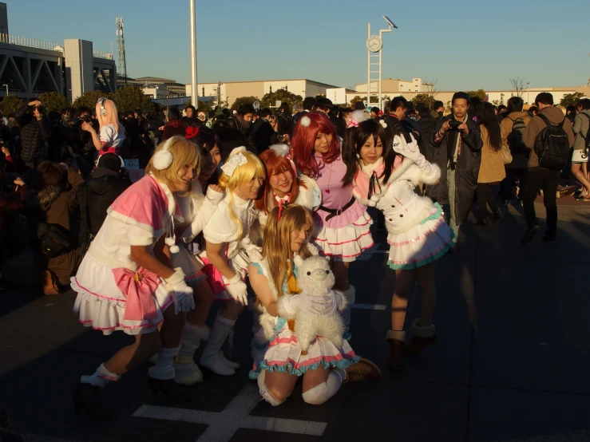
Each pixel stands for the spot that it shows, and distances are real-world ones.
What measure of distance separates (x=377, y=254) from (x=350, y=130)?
12.2 feet

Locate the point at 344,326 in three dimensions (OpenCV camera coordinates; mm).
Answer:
(310, 664, 3863)

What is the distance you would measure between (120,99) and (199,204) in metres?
46.6

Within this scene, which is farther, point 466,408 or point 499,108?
point 499,108

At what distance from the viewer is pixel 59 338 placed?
498cm

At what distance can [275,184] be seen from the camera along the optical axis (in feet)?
13.4

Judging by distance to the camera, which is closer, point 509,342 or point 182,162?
point 182,162

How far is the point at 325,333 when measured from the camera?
373cm

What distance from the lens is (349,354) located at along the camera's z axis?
392 cm

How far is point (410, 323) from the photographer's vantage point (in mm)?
5207

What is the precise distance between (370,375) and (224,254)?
1.26 meters

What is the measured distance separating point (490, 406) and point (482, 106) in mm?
5076

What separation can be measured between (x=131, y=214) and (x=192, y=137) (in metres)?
1.25

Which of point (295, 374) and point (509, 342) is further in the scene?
point (509, 342)

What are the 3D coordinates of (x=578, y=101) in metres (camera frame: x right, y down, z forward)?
(5.90, -2.48, 12.81)

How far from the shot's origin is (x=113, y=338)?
193 inches

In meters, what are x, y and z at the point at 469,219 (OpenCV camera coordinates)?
(2.87, -0.02, 10.17)

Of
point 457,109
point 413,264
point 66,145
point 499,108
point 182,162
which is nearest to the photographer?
point 182,162

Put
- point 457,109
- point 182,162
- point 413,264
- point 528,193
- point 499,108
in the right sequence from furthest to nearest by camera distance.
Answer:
point 499,108 > point 528,193 > point 457,109 > point 413,264 > point 182,162

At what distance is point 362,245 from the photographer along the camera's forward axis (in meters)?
4.50

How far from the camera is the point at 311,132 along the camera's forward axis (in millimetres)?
4301

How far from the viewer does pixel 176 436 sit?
11.3 ft

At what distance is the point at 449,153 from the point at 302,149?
11.5 feet
